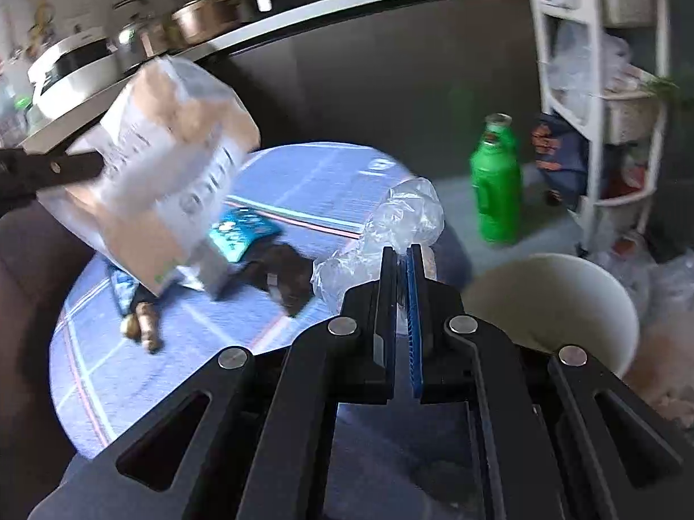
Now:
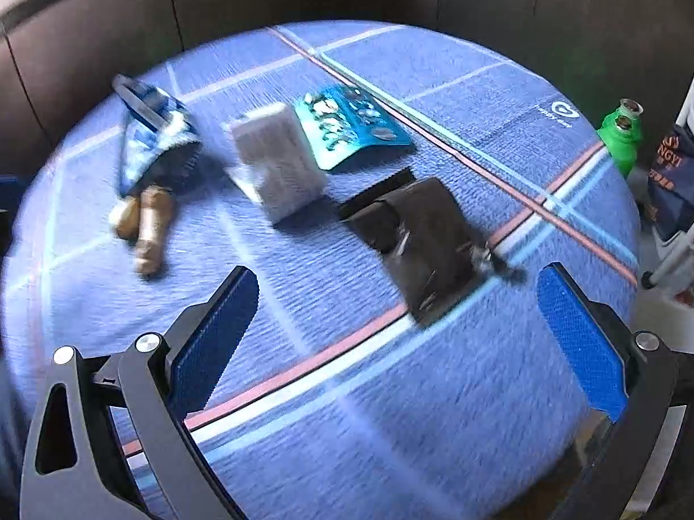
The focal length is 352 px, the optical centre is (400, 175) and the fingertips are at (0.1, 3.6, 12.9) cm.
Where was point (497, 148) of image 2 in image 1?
[334, 211]
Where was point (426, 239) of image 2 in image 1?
[284, 274]
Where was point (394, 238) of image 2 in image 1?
[267, 279]
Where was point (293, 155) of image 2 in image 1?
[210, 255]
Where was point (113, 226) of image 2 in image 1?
[124, 333]
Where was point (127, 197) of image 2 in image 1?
[126, 315]
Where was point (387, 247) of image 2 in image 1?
[267, 285]
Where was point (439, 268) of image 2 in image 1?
[295, 285]
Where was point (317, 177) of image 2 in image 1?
[226, 264]
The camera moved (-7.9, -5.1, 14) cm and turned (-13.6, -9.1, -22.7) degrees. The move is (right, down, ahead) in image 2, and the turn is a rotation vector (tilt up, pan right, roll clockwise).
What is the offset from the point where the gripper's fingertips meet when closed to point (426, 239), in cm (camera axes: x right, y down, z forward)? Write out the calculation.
In image 1: (284, 274)
Lens distortion: too large to triangulate
Depth ≈ 16.8 cm
Right of the camera = (x − centre x) × depth ÷ focal length = (426 − 400) × 16.8 ÷ 352 = 1.2 cm
Down from the camera = (y − centre y) × depth ÷ focal length = (239 − 175) × 16.8 ÷ 352 = 3.1 cm
Offset = (right, down, depth) − fingertips = (1.2, 3.1, 16.8) − (0.1, 3.6, 12.9) = (1.1, -0.5, 3.9) cm
Would the fingertips close on that exact spot? no
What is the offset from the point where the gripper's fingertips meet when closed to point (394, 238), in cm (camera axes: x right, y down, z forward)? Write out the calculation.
In image 1: (267, 279)
Lens distortion: too large to triangulate
Depth ≈ 17.3 cm
Right of the camera = (x − centre x) × depth ÷ focal length = (394 − 400) × 17.3 ÷ 352 = -0.3 cm
Down from the camera = (y − centre y) × depth ÷ focal length = (238 − 175) × 17.3 ÷ 352 = 3.1 cm
Offset = (right, down, depth) − fingertips = (-0.3, 3.1, 17.3) − (0.1, 3.6, 12.9) = (-0.4, -0.5, 4.4) cm
Would the fingertips close on that exact spot? no
